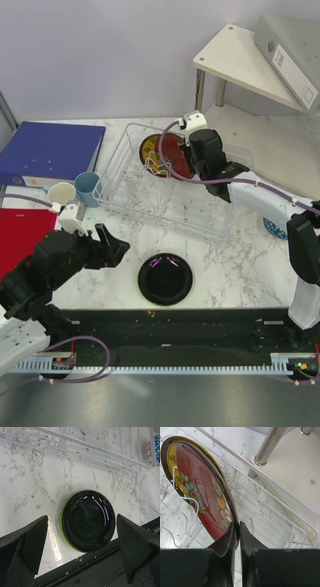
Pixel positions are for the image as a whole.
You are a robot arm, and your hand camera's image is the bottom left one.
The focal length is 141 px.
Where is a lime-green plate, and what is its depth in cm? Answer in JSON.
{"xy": [64, 533], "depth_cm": 30.5}
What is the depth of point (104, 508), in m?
0.368
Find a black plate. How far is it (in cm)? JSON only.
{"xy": [88, 520], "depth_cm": 35.4}
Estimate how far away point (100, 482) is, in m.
0.404
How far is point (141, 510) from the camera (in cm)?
47.7
